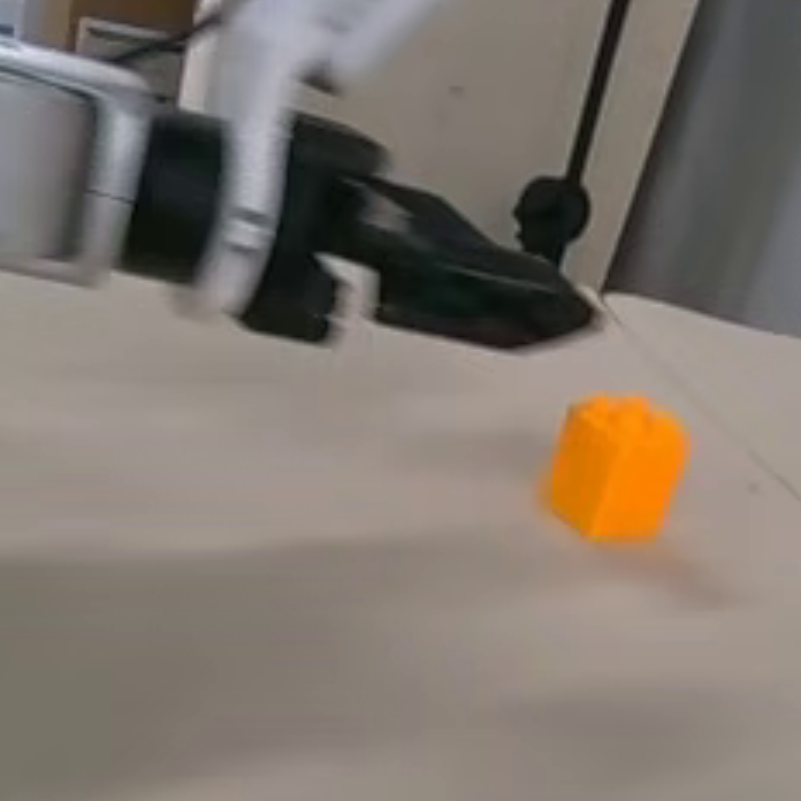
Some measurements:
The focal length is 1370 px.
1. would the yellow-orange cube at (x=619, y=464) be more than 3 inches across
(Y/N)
N
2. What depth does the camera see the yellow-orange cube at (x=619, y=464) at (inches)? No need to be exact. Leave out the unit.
18
